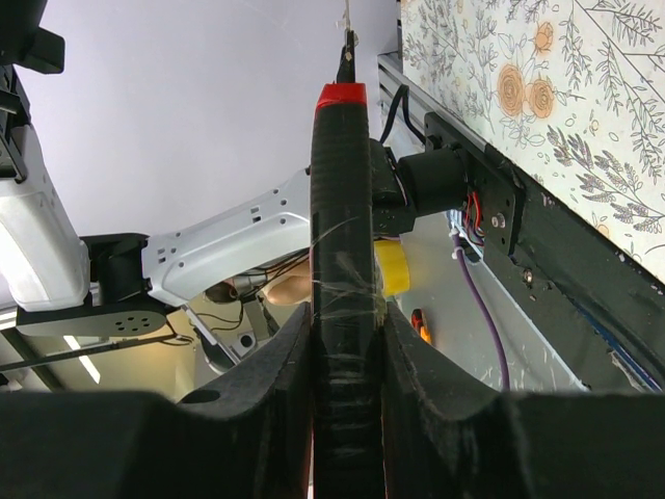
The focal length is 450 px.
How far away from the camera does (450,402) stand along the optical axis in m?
0.067

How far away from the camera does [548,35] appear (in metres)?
0.289

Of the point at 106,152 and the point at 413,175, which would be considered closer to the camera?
the point at 413,175

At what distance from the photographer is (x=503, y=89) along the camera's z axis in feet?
1.170

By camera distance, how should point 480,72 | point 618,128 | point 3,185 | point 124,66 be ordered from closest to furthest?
point 618,128
point 3,185
point 480,72
point 124,66

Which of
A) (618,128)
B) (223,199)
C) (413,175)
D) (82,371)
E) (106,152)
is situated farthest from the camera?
(82,371)

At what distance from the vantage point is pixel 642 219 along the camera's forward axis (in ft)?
0.803

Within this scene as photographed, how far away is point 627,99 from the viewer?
23.7 centimetres

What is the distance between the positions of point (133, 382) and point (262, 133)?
3206mm

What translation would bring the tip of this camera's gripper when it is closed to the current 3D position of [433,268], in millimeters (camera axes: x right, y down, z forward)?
(142, 8, 501)

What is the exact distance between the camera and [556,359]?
365 mm

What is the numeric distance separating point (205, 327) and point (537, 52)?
0.635 m

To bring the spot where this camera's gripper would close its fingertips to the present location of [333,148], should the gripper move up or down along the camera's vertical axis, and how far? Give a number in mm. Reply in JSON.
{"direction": "up", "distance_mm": 47}

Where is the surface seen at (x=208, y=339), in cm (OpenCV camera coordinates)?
(-20.4, 14.8, 74.7)

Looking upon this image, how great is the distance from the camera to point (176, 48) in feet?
2.011

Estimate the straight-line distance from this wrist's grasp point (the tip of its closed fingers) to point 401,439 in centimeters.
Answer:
6.8

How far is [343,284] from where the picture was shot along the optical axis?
11.3 centimetres

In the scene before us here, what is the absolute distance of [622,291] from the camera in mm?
273

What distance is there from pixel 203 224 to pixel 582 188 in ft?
1.088

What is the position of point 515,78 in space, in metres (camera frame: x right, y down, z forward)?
(0.139, -0.130, 0.336)

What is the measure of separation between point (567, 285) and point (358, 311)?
27.5cm

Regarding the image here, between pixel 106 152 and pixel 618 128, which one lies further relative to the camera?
pixel 106 152

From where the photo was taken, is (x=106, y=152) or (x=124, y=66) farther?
(x=106, y=152)

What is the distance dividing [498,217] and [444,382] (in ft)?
1.107

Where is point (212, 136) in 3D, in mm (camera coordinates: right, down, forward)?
(-183, -172, 696)

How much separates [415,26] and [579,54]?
28.2 centimetres

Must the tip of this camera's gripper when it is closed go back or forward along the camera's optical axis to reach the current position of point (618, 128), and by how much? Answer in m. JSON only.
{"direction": "forward", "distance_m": 0.098}
